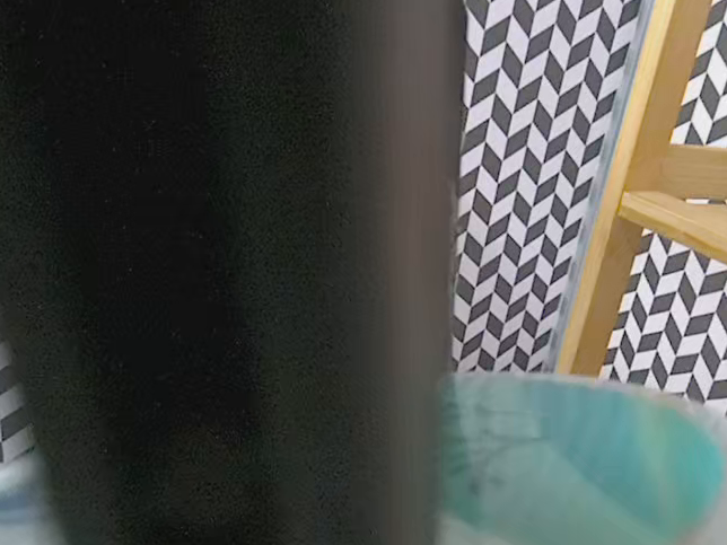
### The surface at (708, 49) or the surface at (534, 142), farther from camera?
the surface at (534, 142)

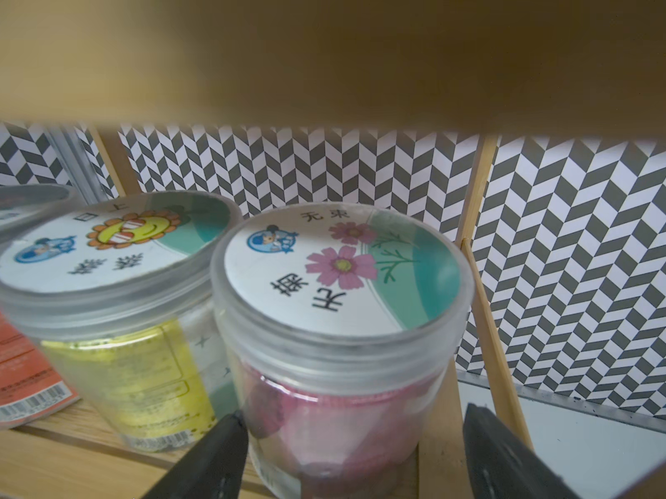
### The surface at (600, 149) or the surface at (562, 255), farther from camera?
the surface at (562, 255)

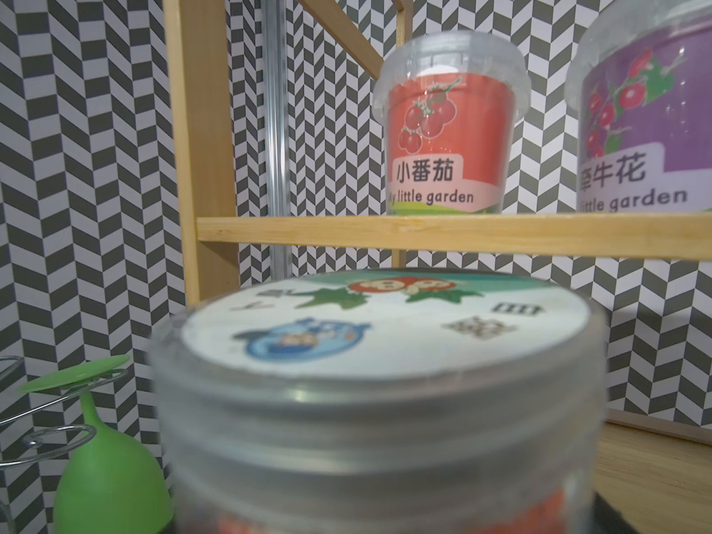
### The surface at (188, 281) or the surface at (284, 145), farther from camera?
the surface at (284, 145)

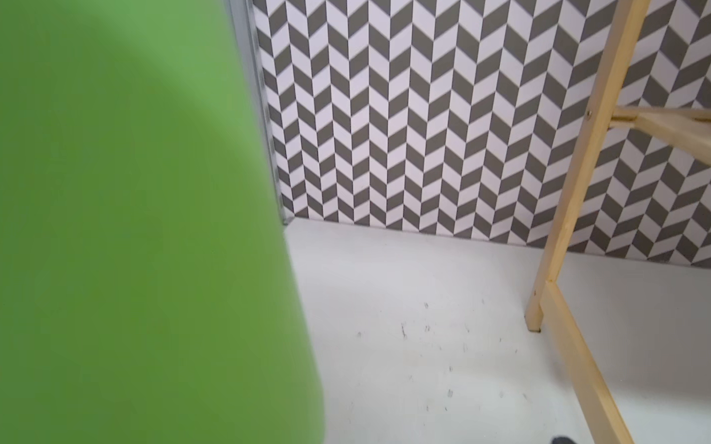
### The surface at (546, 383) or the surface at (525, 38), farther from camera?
the surface at (525, 38)

